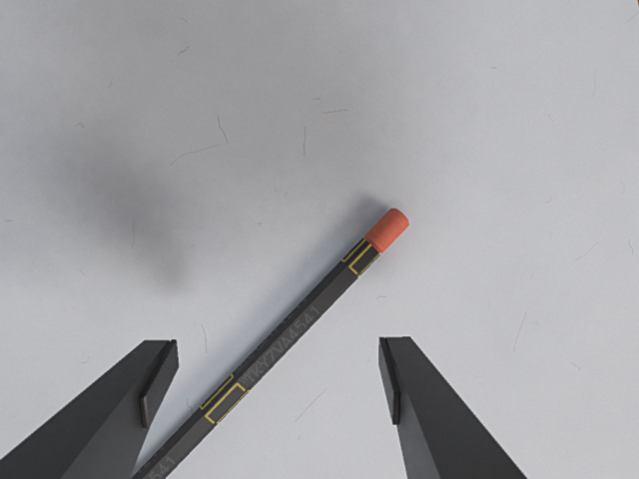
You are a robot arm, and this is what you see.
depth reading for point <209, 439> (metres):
0.169
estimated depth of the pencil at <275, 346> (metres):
0.162
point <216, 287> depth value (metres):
0.166
